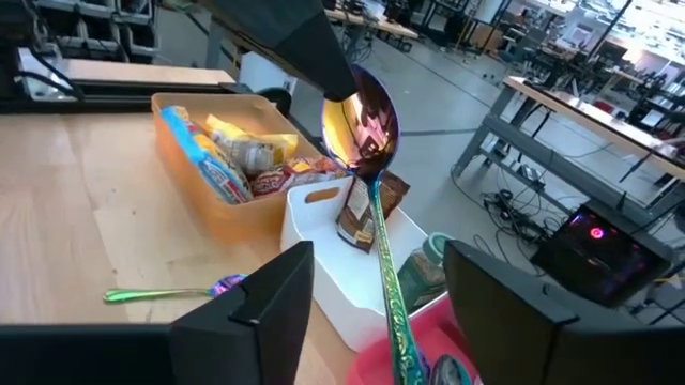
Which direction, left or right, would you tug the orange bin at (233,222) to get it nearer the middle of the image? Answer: Right.
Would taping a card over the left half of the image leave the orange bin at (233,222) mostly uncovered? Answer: No.
